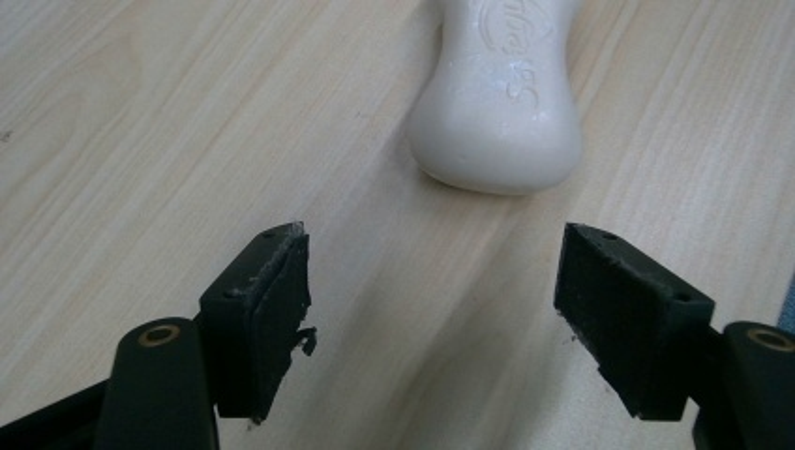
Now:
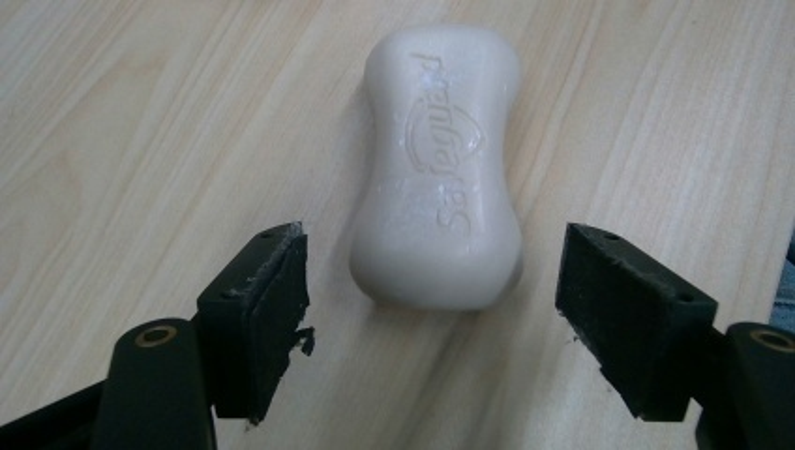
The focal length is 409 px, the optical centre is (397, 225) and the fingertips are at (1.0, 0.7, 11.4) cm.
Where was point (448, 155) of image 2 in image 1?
[519, 39]
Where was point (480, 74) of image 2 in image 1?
out of view
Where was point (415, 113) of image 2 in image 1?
[489, 1]
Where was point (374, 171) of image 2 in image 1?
[442, 54]
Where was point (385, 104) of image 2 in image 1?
out of view
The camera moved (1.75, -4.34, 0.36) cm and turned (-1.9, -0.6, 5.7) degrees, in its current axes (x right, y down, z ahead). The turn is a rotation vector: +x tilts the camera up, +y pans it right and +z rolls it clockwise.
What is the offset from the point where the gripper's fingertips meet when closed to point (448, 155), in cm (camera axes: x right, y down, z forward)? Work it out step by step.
Match in image 1: (519, 39)
Lens distortion: small
Without the rotation = (519, 39) rotated by (1.9, 0.6, -5.7) degrees = (506, 10)
Parallax in y = 10 - 155 = -145 px
Pixels from centre = 10 - 225 = -215 px
Depth = (focal length · move down - pixels from centre · move ahead) / parallax = (409 · (-4.34) - (-215) · 0.36) / (-145) = (-1775.06 - (-77.4)) / (-145) = -1697.66 / (-145) = 11.7 cm
Right of the camera = (x - centre x) · depth / focal length = (448 - 397) · 11.7 / 409 = 1.5 cm
Down from the camera = (y - centre y) · depth / focal length = (155 - 225) · 11.7 / 409 = -2.0 cm
Offset = (right, down, depth) - fingertips = (1.5, -2.0, 11.7) - (1.0, 0.7, 11.4) = (0.5, -2.7, 0.3) cm
Is that point where the fingertips would close? no
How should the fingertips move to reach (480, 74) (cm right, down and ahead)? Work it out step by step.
Match in image 1: out of view, so can't triangulate
Depth ≈ 12.1 cm
Right of the camera = (x - centre x) · depth / focal length = (480 - 397) · 12.1 / 409 = 2.5 cm
Down from the camera = (y - centre y) · depth / focal length = (74 - 225) · 12.1 / 409 = -4.5 cm
Offset = (right, down, depth) - fingertips = (2.5, -4.5, 12.1) - (1.0, 0.7, 11.4) = (1.5, -5.2, 0.7) cm
Is that point where the fingertips would close? no
